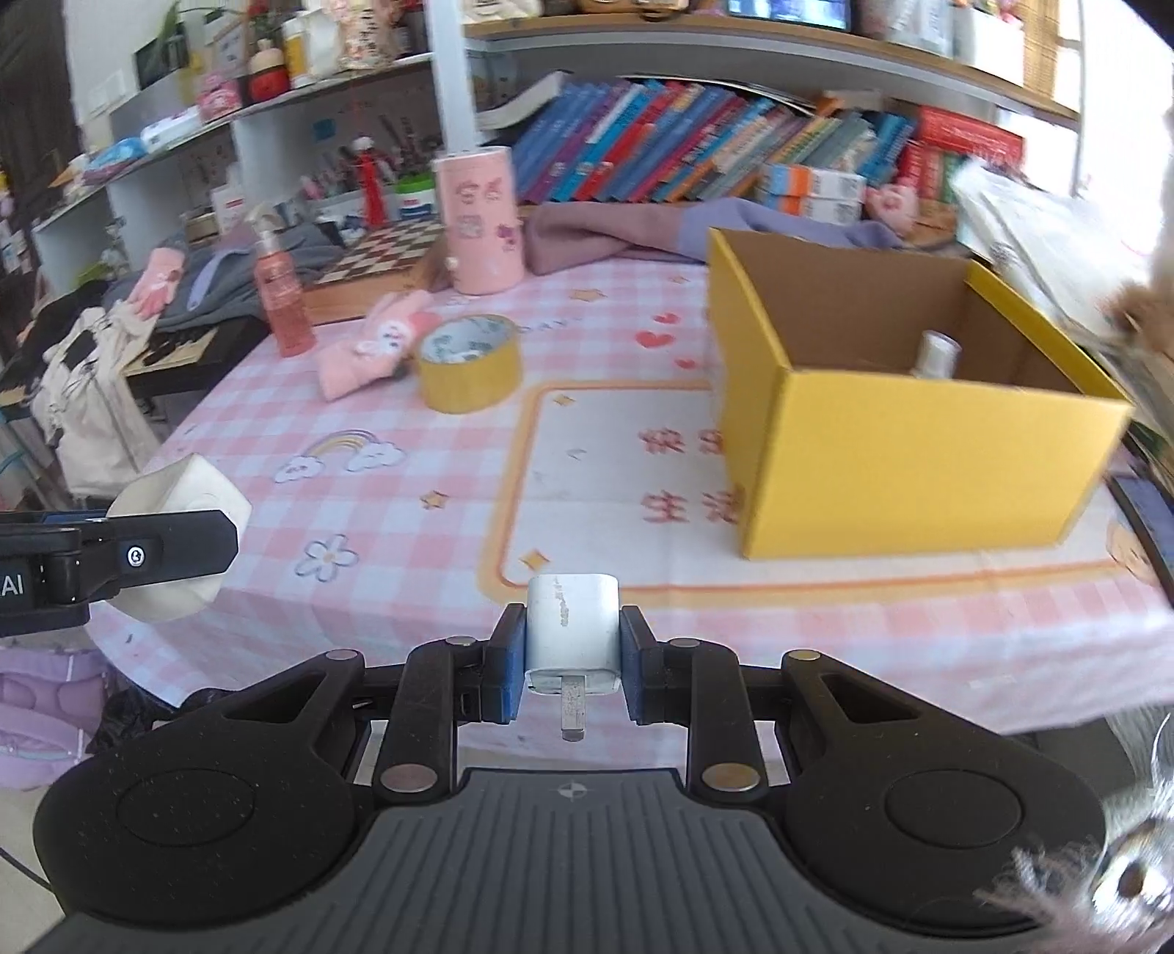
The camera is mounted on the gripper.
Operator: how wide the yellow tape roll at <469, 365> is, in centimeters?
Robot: 8.1 cm
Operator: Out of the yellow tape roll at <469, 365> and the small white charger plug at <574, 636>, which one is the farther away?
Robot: The yellow tape roll
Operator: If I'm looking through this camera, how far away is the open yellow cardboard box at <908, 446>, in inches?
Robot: 8.7 in
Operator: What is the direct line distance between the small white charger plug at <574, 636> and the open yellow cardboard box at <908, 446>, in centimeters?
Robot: 19.2 cm
